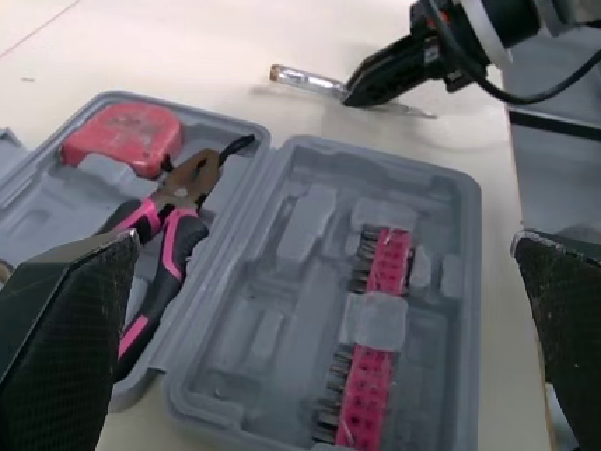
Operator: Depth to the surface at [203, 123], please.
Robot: 0.343 m
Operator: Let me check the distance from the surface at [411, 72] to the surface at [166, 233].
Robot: 0.210 m
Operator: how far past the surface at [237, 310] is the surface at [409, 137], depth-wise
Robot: 0.136 m
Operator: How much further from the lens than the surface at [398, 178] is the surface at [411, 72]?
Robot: 0.051 m
